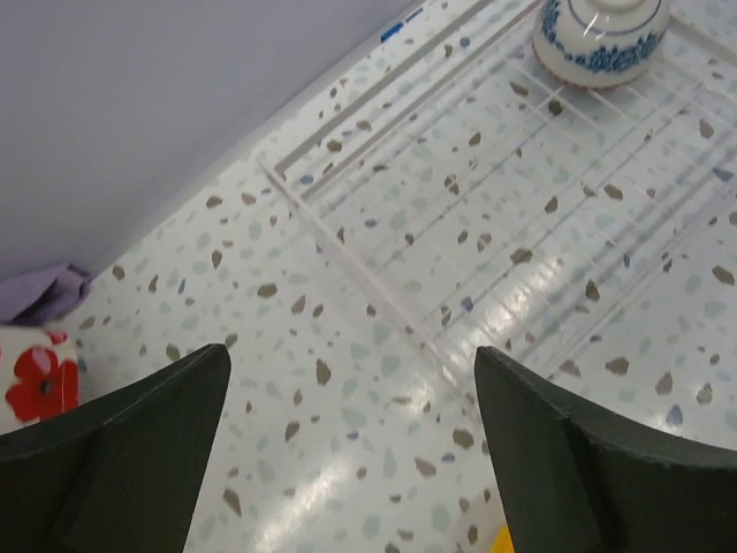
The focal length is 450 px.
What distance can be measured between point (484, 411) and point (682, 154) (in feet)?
1.435

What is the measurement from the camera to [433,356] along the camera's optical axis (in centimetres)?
41.2

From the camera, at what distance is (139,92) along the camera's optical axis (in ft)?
1.363

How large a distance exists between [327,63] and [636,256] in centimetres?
40.8

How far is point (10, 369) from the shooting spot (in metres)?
0.317

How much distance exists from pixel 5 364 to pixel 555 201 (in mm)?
479

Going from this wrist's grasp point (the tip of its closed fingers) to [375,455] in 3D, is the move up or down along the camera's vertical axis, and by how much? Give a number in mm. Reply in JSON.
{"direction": "down", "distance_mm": 129}

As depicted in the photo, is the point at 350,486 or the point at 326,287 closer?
the point at 350,486

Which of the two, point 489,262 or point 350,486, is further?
point 489,262

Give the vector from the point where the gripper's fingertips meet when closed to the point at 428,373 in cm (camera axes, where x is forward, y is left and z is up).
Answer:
(26.0, -5.6, -6.0)

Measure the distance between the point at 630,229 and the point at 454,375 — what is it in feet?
0.714

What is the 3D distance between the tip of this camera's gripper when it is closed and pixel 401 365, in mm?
273

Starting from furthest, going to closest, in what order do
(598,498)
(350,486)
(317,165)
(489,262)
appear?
(317,165)
(489,262)
(350,486)
(598,498)

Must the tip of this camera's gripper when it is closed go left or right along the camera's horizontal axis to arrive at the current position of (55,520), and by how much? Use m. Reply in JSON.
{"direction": "left", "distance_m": 0.040}

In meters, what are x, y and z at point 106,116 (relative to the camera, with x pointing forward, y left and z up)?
(0.410, 0.249, 0.151)

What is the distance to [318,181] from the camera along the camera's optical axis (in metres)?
0.486

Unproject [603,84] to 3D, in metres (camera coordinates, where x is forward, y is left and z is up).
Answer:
(0.410, -0.210, 0.180)

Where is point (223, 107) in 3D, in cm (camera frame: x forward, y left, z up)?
(48.9, 16.6, 18.9)

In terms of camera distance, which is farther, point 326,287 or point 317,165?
point 317,165

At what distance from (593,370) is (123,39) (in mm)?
492

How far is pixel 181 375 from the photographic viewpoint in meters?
0.112

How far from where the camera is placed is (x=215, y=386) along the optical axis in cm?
13.5

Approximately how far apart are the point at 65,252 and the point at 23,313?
0.074 meters

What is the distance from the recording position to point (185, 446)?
113mm

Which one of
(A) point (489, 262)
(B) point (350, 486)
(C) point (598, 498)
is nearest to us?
(C) point (598, 498)

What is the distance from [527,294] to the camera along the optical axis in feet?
1.370

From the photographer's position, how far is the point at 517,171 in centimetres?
45.9
